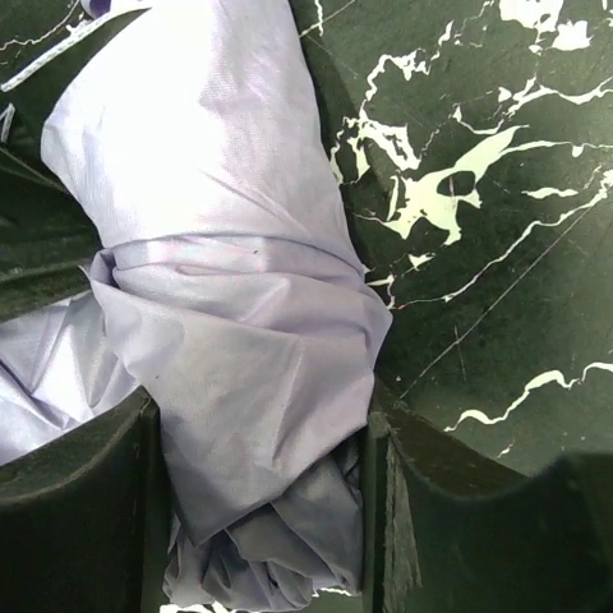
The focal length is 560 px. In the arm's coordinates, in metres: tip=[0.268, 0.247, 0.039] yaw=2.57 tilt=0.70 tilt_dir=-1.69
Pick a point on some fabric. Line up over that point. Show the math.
Fabric: at (230, 318)
Where the gripper would land: (268, 377)
Gap right in the picture: about 0.002 m
Gap up in the picture: about 0.024 m
Picture right, in the arm's axes = (cos(yaw), sin(yaw)) = (cos(2.57), sin(2.57)) = (-0.841, 0.541)
Picture up, in the arm's axes = (-sin(yaw), cos(yaw)) = (-0.541, -0.841)
Move = gap right * picture right + gap up * picture up = 0.002 * (-0.841, 0.541) + 0.024 * (-0.541, -0.841) = (-0.015, -0.019) m
Target = tip + move = (0.268, 0.247) + (-0.015, -0.019) = (0.253, 0.228) m
Length of the move = sqrt((-0.015)^2 + (-0.019)^2) = 0.024 m
Lined up before the move (within 0.02 m)? 0.024 >= 0.02, so no
